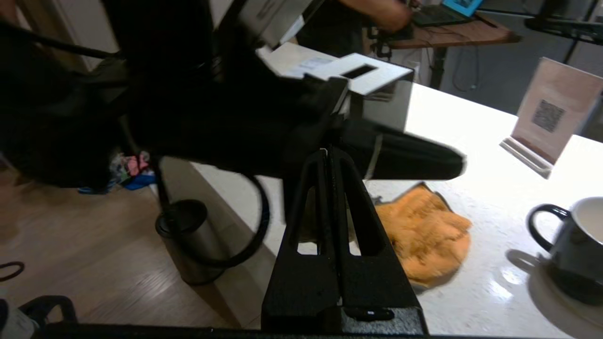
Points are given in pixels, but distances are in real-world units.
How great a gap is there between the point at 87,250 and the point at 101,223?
0.17m

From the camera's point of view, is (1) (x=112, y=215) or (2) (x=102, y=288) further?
(1) (x=112, y=215)

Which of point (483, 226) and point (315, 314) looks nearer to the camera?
point (315, 314)

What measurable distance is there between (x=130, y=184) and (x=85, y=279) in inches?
24.56

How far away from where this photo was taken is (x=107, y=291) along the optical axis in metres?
1.32

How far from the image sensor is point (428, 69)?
137.0cm

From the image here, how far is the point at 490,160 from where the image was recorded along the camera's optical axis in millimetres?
555

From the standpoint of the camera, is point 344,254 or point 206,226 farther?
point 206,226

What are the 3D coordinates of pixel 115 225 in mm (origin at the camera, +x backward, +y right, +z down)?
(-1623, -991, 292)

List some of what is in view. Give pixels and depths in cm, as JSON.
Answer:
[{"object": "black cup", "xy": [579, 245], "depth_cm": 31.1}]

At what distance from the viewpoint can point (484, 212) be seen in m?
0.46

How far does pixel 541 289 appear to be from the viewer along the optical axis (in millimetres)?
357

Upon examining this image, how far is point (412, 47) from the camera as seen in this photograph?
1179 mm

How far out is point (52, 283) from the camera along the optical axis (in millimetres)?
1387

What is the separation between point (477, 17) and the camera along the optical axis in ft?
4.26

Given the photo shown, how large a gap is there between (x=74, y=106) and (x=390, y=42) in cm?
123.7

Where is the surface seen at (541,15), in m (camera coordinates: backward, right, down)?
(-1.148, 0.944, -0.606)

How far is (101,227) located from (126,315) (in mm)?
609
